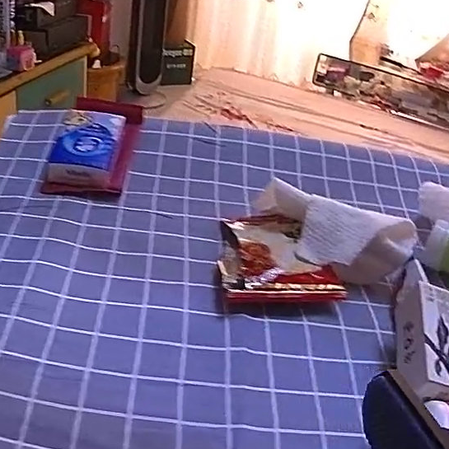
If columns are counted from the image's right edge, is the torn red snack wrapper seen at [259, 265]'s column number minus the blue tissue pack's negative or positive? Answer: negative
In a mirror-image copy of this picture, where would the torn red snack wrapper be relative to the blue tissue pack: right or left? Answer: left
